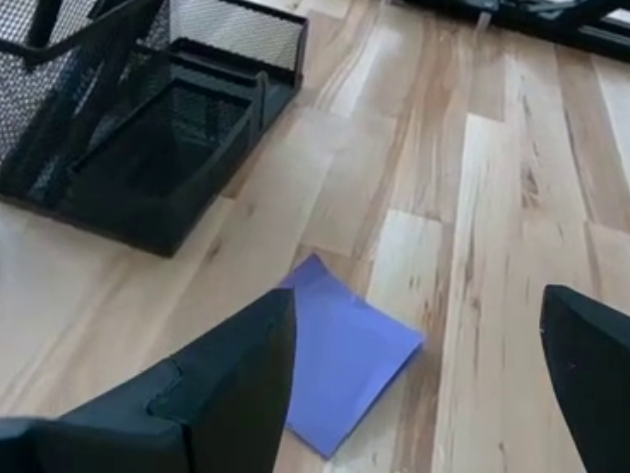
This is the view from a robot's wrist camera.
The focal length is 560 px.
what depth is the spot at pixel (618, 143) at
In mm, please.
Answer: 451
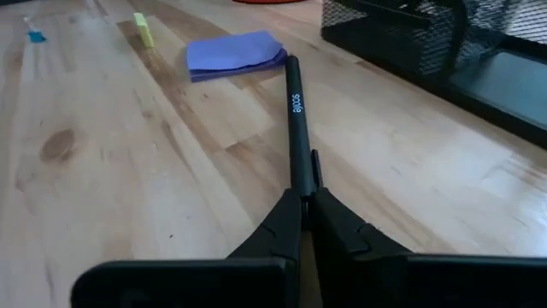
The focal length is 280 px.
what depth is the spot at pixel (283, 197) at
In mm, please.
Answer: 97
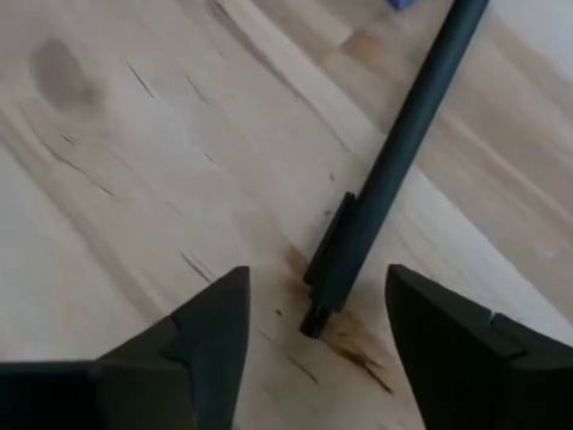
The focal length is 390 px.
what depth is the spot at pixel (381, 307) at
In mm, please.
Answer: 114
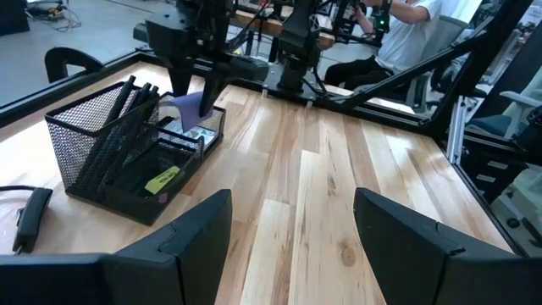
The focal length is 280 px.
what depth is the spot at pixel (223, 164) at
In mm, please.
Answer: 407
